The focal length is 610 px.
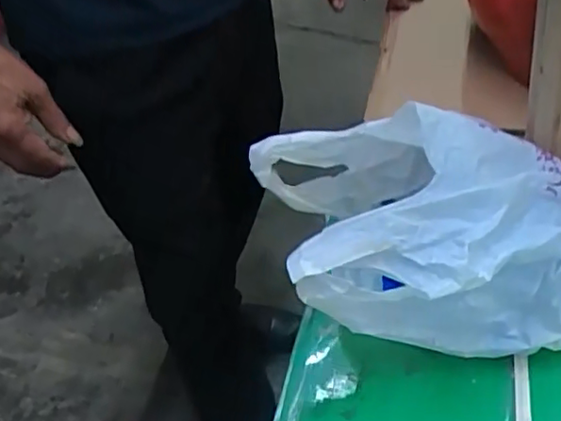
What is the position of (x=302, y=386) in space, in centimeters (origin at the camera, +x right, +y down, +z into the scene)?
(1.5, 12.0, 41.4)

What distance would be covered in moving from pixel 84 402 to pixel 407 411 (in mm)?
1028

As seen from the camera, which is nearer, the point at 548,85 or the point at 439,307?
the point at 439,307

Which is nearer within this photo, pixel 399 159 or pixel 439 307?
pixel 439 307

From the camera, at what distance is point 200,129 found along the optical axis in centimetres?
74.2

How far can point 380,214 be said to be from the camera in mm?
350

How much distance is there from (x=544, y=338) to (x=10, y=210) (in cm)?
161.1

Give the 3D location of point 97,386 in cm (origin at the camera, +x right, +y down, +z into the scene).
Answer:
(-37.6, 36.2, 126.8)

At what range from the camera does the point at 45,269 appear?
59.60 inches

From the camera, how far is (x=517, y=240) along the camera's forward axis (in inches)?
14.19

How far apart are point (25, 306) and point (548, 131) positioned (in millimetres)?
1297

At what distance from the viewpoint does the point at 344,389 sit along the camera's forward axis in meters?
0.409

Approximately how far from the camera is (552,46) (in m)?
0.411

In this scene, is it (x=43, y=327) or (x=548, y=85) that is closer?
(x=548, y=85)

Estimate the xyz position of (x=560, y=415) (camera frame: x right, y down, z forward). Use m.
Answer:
(0.181, 0.132, 0.386)

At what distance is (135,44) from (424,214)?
1.483ft

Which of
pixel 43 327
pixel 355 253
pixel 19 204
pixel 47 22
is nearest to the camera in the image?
pixel 355 253

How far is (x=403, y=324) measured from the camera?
0.373m

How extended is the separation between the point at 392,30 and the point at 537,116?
0.480 m

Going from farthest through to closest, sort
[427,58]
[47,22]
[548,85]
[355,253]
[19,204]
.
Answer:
[19,204]
[427,58]
[47,22]
[548,85]
[355,253]

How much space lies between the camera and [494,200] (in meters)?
0.357

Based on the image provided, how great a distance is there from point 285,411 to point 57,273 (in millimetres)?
1225

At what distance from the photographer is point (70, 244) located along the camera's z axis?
1.556m
